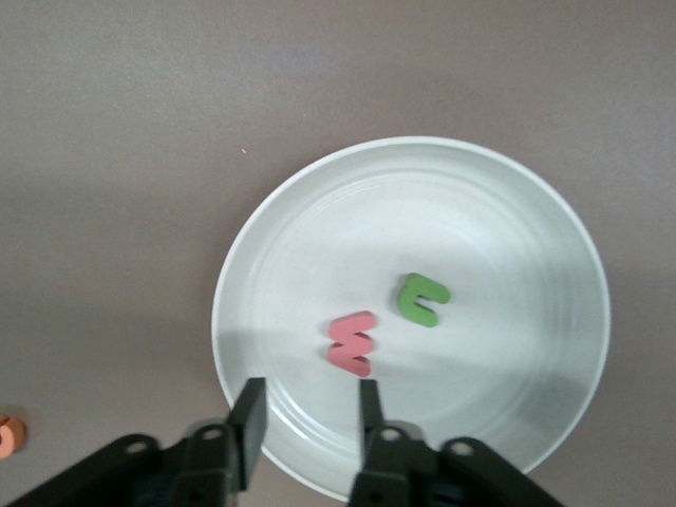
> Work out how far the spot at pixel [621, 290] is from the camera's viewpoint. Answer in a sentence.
Its depth is about 0.222 meters.
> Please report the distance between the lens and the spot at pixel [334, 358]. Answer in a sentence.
The spot at pixel [334, 358] sits about 0.225 meters away.
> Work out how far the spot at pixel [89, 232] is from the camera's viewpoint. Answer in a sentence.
It's about 0.226 meters away.
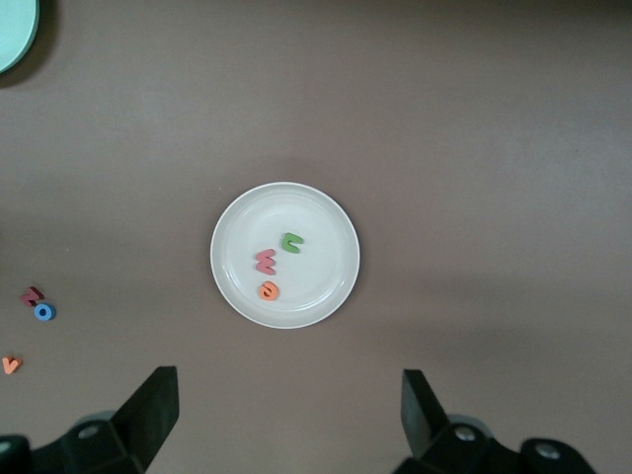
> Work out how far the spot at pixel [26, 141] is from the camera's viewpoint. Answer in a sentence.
Its depth is about 0.522 meters.
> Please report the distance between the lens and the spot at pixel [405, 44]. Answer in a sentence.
The spot at pixel [405, 44] sits about 0.490 meters away.
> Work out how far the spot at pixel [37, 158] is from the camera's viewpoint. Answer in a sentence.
It's about 0.524 meters away.
